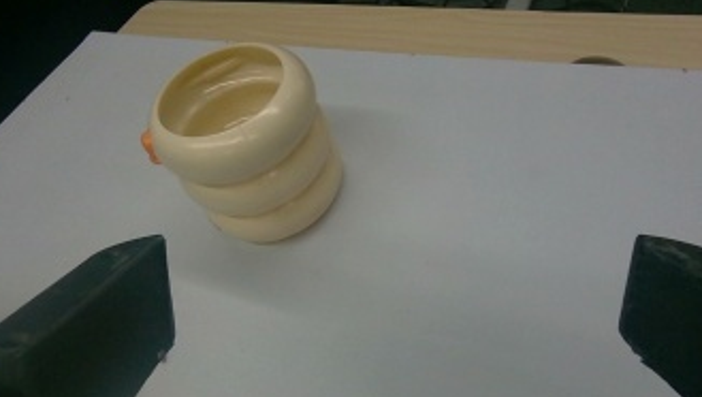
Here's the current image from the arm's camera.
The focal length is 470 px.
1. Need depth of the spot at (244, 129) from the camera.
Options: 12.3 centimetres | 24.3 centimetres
24.3 centimetres
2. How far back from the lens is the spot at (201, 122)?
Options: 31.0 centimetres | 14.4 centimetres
31.0 centimetres
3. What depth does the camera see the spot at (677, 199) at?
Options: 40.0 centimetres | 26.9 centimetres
26.9 centimetres
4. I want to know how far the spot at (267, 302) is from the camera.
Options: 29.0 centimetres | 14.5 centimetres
29.0 centimetres
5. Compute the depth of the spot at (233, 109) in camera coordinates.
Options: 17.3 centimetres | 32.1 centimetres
32.1 centimetres
